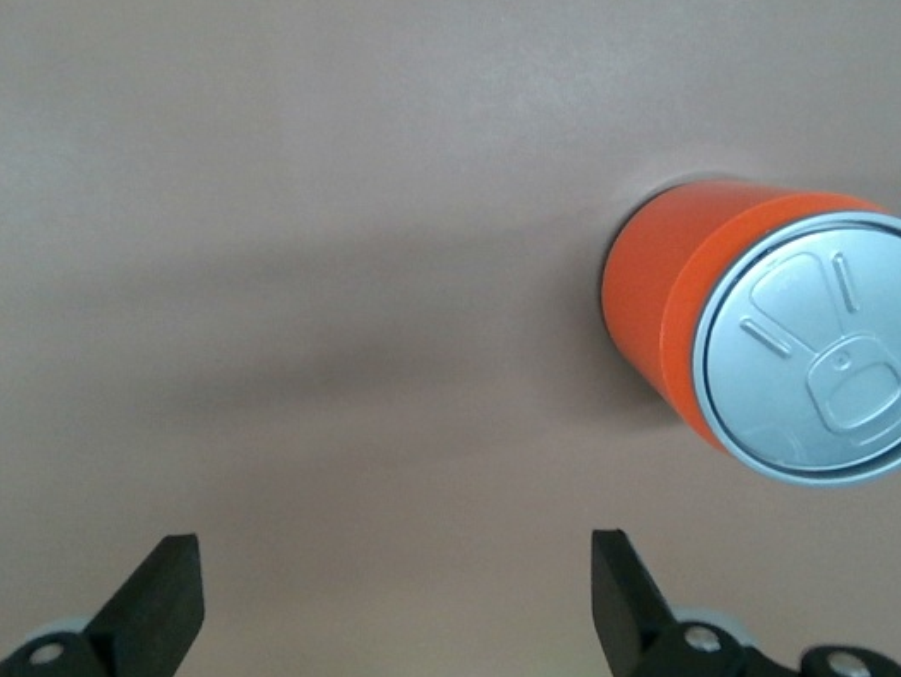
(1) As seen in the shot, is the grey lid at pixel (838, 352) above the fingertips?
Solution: yes
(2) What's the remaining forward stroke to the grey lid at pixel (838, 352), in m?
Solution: ~0.214 m
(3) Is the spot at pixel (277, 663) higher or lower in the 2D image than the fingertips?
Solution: lower
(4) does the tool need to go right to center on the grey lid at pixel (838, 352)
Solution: yes
